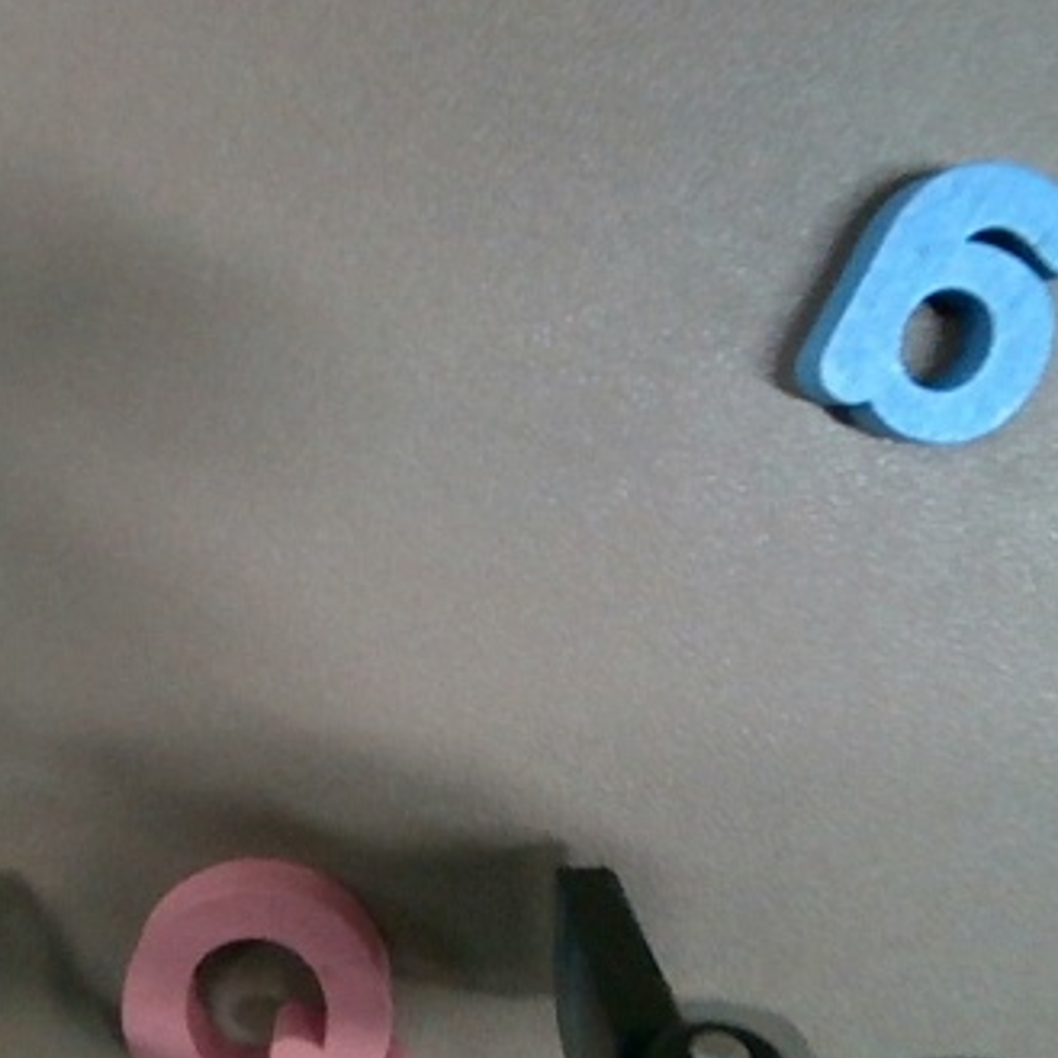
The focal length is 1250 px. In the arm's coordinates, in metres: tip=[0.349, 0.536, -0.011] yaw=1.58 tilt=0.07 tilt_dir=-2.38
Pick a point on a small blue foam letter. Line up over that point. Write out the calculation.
Small blue foam letter: at (969, 239)
Spot straight below the gripper: (269, 908)
Gap right in the image ≈ 0.084 m
Gap up in the image ≈ 0.085 m
Image right, in the arm's axes = (cos(yaw), sin(yaw)) = (cos(1.58), sin(1.58)) = (-0.009, 1.000)
Image up, in the arm's axes = (-sin(yaw), cos(yaw)) = (-1.000, -0.009)
Move = gap right * image right + gap up * image up = 0.084 * (-0.009, 1.000) + 0.085 * (-1.000, -0.009) = (-0.086, 0.083) m
New position = tip + move = (0.349, 0.536) + (-0.086, 0.083) = (0.263, 0.619) m
Distance to move = sqrt((-0.086)^2 + 0.083^2) = 0.120 m
Lined up to begin with (within 0.02 m)? 0.120 >= 0.02, so no
